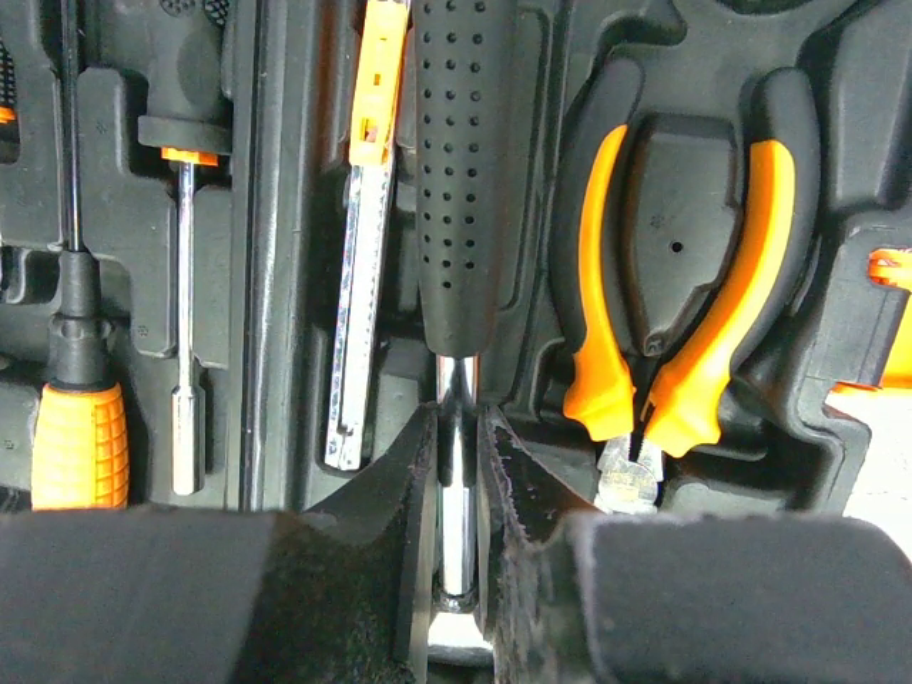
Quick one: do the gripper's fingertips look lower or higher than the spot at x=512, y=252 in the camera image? Lower
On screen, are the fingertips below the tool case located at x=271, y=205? Yes
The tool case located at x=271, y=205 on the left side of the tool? Yes
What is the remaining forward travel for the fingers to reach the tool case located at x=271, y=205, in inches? 1.4 inches
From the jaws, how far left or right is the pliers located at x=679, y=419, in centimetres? 5.5 centimetres to the right
